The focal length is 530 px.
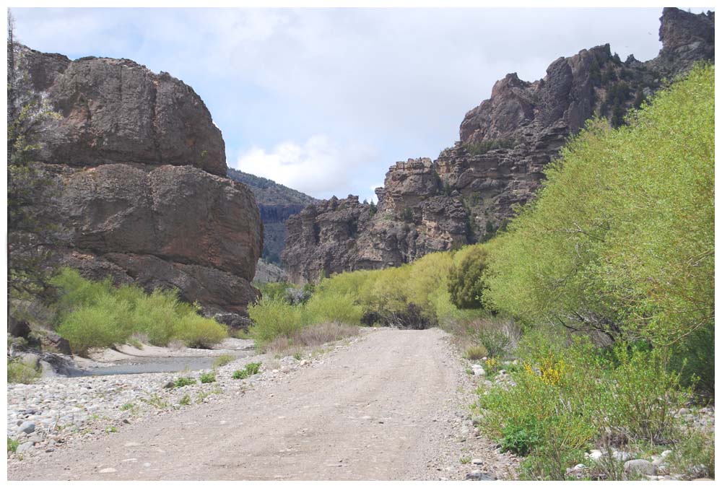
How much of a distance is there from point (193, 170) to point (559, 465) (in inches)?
1941

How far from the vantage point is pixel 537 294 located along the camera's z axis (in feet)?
51.1

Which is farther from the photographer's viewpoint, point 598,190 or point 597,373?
point 598,190

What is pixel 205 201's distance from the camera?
50562 millimetres

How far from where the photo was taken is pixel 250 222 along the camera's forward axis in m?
54.3

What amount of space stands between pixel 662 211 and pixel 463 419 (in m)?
4.46

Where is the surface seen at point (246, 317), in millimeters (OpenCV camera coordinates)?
(-10806, 6988, 50469)

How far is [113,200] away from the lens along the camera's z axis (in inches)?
1831

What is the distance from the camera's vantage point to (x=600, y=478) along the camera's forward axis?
529cm

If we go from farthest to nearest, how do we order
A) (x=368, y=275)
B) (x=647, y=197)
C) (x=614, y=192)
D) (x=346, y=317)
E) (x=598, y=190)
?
(x=368, y=275) > (x=346, y=317) > (x=598, y=190) > (x=614, y=192) > (x=647, y=197)

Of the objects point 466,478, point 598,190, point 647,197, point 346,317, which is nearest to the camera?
point 466,478

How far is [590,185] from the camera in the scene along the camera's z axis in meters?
15.6

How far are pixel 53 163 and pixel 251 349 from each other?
2523 centimetres

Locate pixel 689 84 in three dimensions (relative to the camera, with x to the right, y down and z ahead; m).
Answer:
(6.90, -3.35, 11.23)

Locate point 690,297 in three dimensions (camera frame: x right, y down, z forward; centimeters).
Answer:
(422, 69, 685)

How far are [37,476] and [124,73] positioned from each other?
5067cm

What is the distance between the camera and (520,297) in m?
16.0

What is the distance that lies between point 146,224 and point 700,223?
47006 mm

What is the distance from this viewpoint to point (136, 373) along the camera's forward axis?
20578 millimetres

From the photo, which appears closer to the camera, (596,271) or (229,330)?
(596,271)

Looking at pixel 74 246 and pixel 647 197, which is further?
pixel 74 246

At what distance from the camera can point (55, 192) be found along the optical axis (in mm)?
16531

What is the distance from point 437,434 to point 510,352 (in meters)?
11.6
